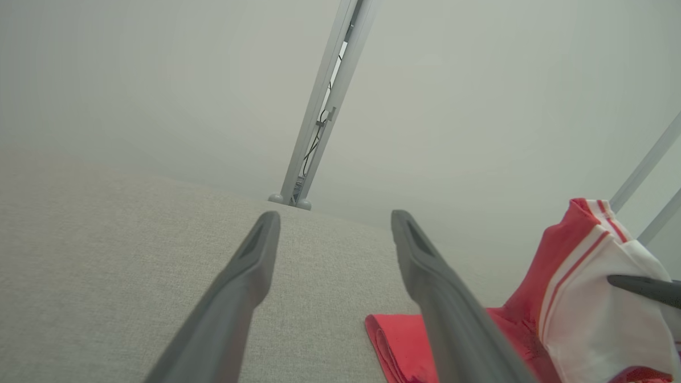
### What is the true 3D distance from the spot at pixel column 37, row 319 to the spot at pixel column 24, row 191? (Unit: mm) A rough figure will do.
183 millimetres

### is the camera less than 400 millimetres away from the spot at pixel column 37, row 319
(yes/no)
yes

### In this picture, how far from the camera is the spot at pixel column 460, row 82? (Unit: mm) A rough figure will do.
658 millimetres

